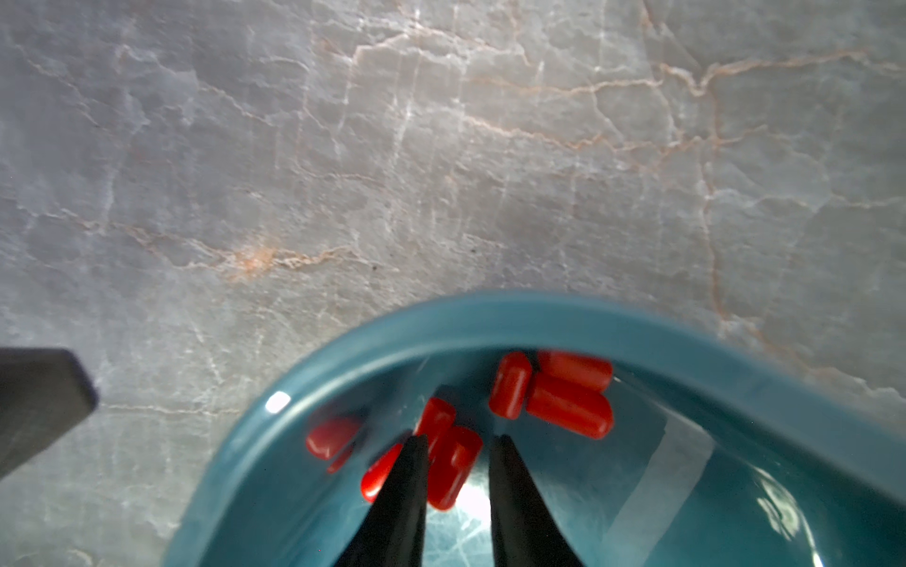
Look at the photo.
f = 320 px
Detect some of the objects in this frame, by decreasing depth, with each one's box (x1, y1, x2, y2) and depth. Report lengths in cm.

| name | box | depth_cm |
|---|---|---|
| red capsule | [413, 397, 456, 461] | 9.7 |
| red capsule | [428, 426, 483, 511] | 9.4 |
| red capsule | [489, 352, 532, 420] | 9.2 |
| red capsule | [526, 372, 613, 439] | 8.9 |
| red capsule | [538, 351, 613, 392] | 8.8 |

